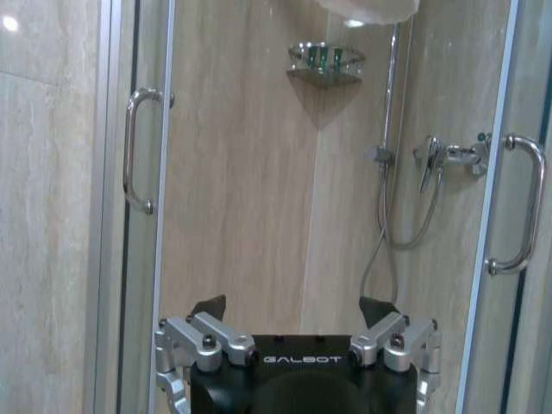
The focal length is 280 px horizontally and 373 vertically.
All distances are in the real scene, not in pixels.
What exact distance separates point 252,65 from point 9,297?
2.894ft

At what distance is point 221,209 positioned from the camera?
40.64 inches

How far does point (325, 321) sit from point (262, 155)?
0.581m

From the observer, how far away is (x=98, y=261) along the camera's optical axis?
0.782 meters

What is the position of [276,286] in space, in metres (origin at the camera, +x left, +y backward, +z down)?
(0.024, -1.229, 0.246)

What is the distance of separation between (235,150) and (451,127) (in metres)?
0.704

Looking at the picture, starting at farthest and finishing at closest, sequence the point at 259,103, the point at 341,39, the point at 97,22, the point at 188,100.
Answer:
the point at 341,39
the point at 259,103
the point at 188,100
the point at 97,22

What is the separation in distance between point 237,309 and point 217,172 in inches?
16.27

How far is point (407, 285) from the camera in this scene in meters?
0.924

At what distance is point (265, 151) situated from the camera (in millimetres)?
1126

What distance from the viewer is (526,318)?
41.0cm

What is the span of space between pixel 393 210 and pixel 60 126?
3.295 feet

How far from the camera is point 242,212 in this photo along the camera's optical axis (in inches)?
42.95

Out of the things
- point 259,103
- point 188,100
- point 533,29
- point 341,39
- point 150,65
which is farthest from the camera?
point 341,39

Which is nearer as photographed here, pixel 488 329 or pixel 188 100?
pixel 488 329

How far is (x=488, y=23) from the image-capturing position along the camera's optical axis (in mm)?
786

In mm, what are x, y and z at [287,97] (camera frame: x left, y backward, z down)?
(-23, -1166, -350)

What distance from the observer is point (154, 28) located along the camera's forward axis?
0.475 meters

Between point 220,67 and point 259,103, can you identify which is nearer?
point 220,67

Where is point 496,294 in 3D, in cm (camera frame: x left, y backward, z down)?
(-31.2, -41.4, 9.1)

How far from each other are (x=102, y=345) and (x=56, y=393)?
0.477 ft

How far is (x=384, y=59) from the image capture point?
41.04 inches

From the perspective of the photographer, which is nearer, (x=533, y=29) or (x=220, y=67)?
(x=533, y=29)
